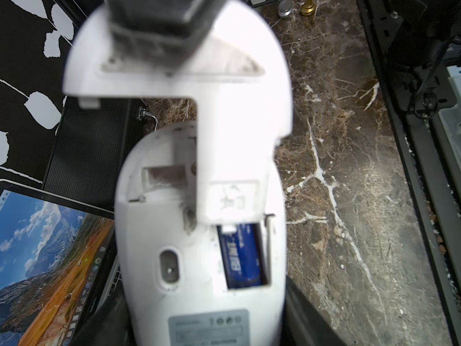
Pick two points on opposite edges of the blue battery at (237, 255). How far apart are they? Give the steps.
True size: about 1.3 cm
Edge pixels: (222, 258), (262, 252)
Size in pixels = sqrt((262 - 222)^2 + (258 - 252)^2) = 40 px
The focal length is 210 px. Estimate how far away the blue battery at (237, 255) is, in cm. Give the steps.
Distance from the camera = focal length * true size / size in pixels = 210 * 1.3 / 40 = 6.8 cm
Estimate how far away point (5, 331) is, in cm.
29.8
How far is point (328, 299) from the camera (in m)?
0.29
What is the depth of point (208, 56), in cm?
4.8
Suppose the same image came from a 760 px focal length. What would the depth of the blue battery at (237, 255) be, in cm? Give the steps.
Distance from the camera = focal length * true size / size in pixels = 760 * 1.3 / 40 = 24.7 cm
